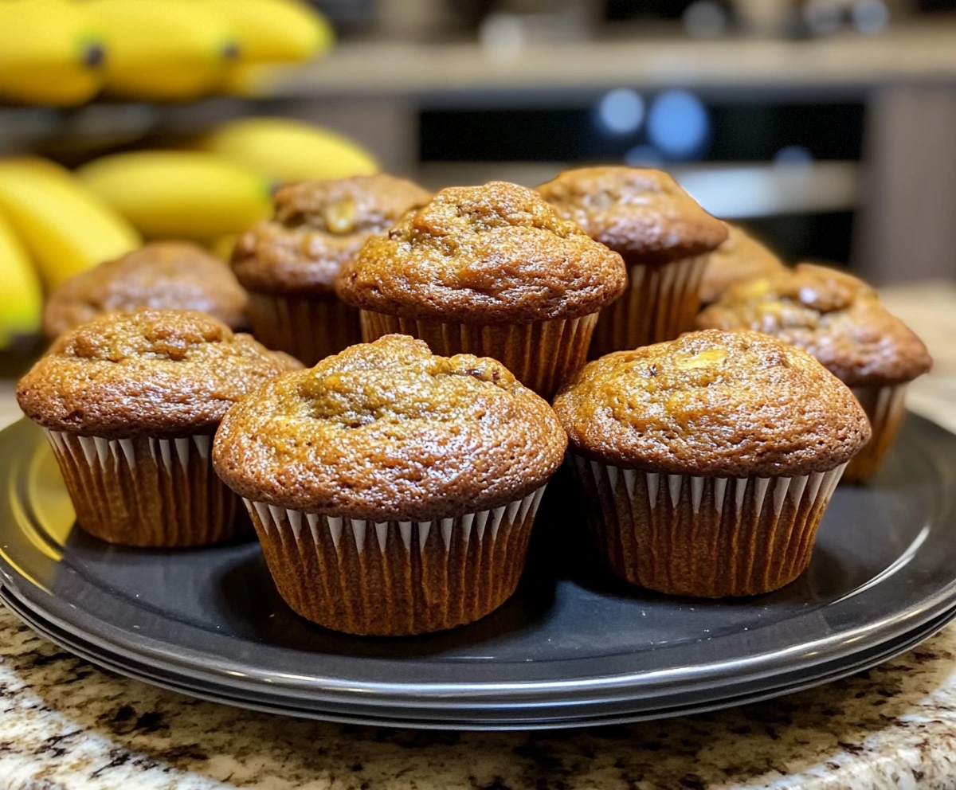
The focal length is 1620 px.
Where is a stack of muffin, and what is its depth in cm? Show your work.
Location: (472, 395)
Edge pixels: (17, 395), (927, 368)
Span in pixels = sqrt((927 - 17)^2 + (395 - 368)^2) = 910 px
Physical span ≈ 22.2 cm
Depth = focal length * physical span / span in pixels = 1620 * 22.2 / 910 = 39.5 cm
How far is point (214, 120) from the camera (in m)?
0.769
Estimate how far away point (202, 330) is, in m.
0.414
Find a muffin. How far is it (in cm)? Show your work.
Location: (393, 484)
Edge pixels: (229, 484), (548, 479)
Span in pixels = sqrt((548 - 229)^2 + (484 - 479)^2) = 319 px
Physical span ≈ 7.2 cm
Depth = focal length * physical span / span in pixels = 1620 * 7.2 / 319 = 36.6 cm
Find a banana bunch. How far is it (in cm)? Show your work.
Location: (220, 177)
Edge pixels: (99, 197), (363, 149)
Span in pixels = sqrt((363 - 99)^2 + (197 - 149)^2) = 268 px
Physical span ≈ 11.8 cm
Depth = focal length * physical span / span in pixels = 1620 * 11.8 / 268 = 71.3 cm
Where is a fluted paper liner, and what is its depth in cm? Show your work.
Location: (395, 566)
Edge pixels: (268, 569), (524, 564)
Span in pixels = sqrt((524 - 268)^2 + (569 - 564)^2) = 256 px
Physical span ≈ 5.8 cm
Depth = focal length * physical span / span in pixels = 1620 * 5.8 / 256 = 36.7 cm
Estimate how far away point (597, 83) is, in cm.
99.3
